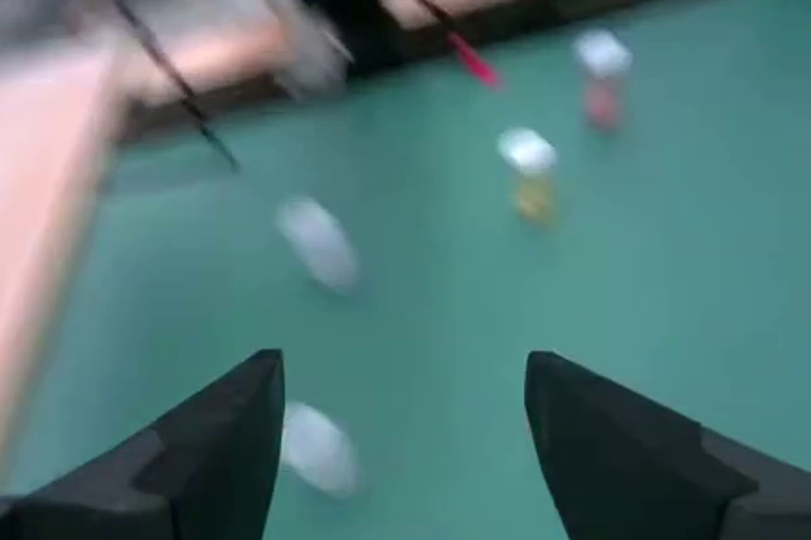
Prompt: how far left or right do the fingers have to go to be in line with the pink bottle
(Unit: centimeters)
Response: right by 16 centimeters

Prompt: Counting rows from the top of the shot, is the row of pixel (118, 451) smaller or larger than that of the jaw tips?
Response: larger

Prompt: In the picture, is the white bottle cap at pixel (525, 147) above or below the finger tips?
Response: above

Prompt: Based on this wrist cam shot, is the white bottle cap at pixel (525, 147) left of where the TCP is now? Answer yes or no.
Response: no

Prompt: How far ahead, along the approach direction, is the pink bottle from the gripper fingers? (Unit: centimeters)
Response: approximately 35 centimeters

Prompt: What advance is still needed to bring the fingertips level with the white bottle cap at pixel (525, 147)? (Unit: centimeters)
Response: approximately 30 centimeters

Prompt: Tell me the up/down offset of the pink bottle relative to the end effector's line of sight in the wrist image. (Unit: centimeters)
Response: up by 6 centimeters

